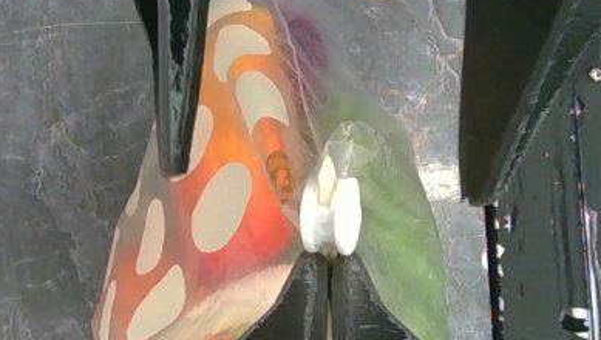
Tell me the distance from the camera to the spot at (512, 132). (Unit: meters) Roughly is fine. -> 0.15 metres
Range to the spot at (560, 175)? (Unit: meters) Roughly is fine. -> 0.43 metres
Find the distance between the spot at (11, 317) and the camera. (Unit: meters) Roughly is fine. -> 0.39 metres
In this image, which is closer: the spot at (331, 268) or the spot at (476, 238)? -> The spot at (331, 268)
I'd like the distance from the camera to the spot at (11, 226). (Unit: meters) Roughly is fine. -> 0.40 metres
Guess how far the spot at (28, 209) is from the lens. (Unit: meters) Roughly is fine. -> 0.40 metres
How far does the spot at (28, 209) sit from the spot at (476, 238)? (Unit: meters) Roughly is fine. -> 0.27 metres
